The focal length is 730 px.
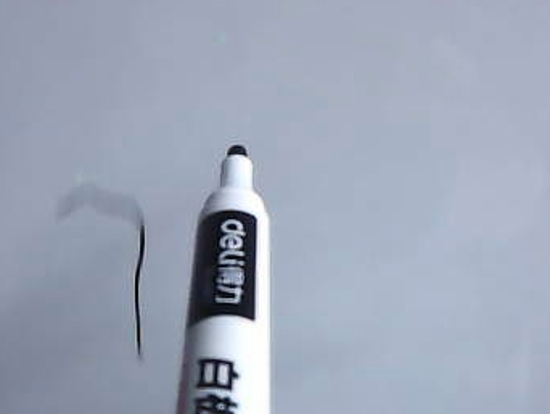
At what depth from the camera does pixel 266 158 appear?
0.38 m

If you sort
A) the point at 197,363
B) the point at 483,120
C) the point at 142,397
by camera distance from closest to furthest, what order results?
the point at 197,363
the point at 483,120
the point at 142,397

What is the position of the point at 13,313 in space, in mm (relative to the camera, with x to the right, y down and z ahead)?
(-162, 66, 452)

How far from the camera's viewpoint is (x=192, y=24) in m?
0.37

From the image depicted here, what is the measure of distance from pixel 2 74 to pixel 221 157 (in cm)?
12.9

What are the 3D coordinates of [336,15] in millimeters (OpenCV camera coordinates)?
(29, -88, 347)

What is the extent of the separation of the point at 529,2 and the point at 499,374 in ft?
0.59

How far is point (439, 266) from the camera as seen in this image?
0.36m

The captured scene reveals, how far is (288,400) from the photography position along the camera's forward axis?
0.41 meters

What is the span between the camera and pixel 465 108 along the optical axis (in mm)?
341

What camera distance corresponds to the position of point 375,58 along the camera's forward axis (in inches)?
13.65

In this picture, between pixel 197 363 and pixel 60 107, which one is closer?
pixel 197 363

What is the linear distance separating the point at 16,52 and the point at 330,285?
206 mm

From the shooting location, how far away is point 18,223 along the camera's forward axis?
16.97 inches

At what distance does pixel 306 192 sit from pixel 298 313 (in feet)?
0.23

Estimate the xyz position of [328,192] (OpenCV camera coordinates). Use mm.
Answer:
(27, -7, 371)

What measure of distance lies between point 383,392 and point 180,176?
0.528ft

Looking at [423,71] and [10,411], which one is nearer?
[423,71]

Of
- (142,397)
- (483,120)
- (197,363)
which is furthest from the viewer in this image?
(142,397)

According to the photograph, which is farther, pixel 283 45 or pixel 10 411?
pixel 10 411

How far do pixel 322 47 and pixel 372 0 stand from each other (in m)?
0.03

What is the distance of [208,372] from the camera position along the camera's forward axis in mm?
107

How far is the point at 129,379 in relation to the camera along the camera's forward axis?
44.2 cm
